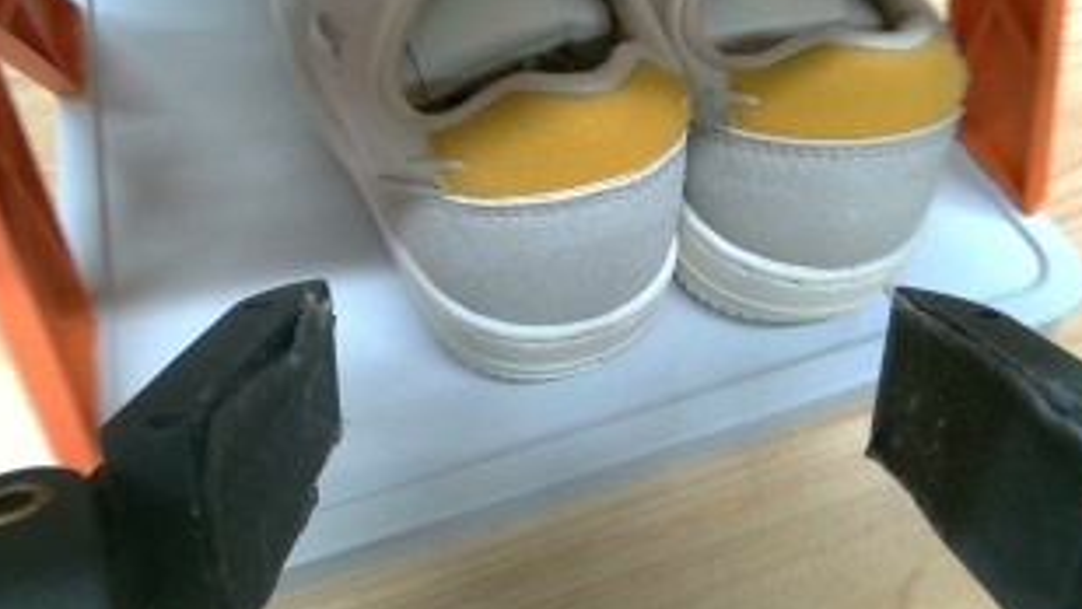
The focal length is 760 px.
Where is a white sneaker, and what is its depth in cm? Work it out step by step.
Pixel: (491, 85)
Edge pixels: (354, 178), (651, 14)
Size in the image = √((651 − 354)² + (178 − 14)²) = 339 px
True size ≈ 6.6 cm
Distance = focal length × true size ÷ size in the image = 760 × 6.6 ÷ 339 = 14.8 cm
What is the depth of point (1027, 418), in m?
0.072
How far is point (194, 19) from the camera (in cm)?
22.7
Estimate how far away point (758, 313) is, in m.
0.174
